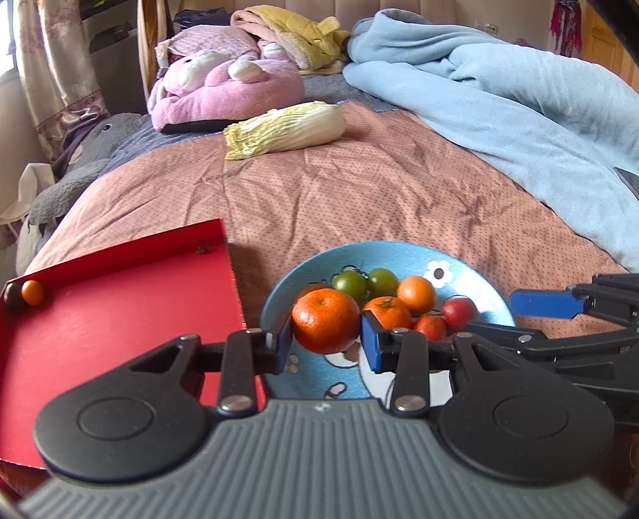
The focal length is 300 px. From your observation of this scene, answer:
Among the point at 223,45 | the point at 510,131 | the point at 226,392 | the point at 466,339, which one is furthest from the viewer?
the point at 223,45

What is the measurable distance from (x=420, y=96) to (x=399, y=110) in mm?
132

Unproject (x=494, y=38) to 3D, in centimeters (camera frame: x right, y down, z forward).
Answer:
(43.5, -53.3, 52.7)

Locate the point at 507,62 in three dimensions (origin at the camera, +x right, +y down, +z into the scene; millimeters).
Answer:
(360, -362, 417)

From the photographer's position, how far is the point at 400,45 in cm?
69.3

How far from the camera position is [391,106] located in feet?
2.290

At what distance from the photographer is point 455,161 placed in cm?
47.0

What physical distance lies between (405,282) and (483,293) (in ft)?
0.250

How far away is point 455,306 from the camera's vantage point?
0.736ft

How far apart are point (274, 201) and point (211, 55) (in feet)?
1.612

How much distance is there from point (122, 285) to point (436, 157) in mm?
508

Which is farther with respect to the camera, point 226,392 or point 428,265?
point 428,265

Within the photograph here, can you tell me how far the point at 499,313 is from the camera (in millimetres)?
219

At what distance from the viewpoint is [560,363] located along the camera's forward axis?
8.2 centimetres

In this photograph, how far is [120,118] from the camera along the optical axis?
1.060 metres

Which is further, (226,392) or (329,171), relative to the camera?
(329,171)

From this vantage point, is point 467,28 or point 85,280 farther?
point 467,28

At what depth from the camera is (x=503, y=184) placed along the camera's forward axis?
0.421 meters

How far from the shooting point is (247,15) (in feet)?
3.360

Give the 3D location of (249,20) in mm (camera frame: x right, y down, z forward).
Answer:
(-344, -1032, 1040)

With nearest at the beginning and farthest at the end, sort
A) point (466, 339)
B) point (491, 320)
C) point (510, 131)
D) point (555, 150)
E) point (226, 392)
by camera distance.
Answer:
point (226, 392), point (466, 339), point (491, 320), point (555, 150), point (510, 131)

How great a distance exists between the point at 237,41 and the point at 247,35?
0.101 meters

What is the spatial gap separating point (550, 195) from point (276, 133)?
444 millimetres
